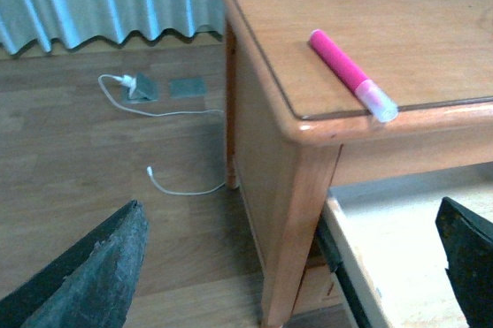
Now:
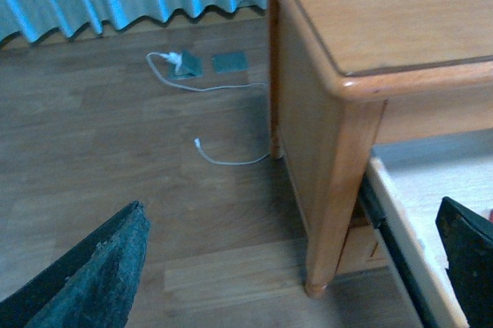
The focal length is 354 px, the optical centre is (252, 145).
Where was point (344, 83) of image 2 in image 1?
[300, 127]
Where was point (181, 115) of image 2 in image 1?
[134, 141]
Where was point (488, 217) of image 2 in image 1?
hidden
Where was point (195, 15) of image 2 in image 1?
[152, 38]
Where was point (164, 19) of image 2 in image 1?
[119, 40]
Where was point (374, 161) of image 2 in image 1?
[331, 202]
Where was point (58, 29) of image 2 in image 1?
[1, 45]
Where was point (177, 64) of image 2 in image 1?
[131, 88]
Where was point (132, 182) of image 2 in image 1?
[76, 214]
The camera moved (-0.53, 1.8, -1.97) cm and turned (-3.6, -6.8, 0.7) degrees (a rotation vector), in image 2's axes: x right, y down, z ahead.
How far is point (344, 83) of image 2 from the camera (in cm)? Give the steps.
Same point in image 1: (300, 127)
Lens distortion: small
Without the rotation = (300, 127) rotated by (3.6, 6.8, -0.7) degrees = (344, 103)
Disparity in y = 103 − 83 = 20 px
Pixels from centre = 103 − 145 = -42 px
Depth = (focal length × move down − pixels from centre × move ahead) ÷ disparity = (354 × 1.8 − (-42) × (-1.97)) ÷ 20 = (637.2 − 82.74) ÷ 20 = 554.46 ÷ 20 = 27.7 cm
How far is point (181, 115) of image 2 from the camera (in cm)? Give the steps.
Same point in image 1: (134, 141)
Lens distortion: small
Without the rotation = (134, 141) rotated by (3.6, 6.8, -0.7) degrees = (179, 120)
Disparity in y = 120 − 115 = 5 px, too small to triangulate
Depth ≈ 106.4 cm
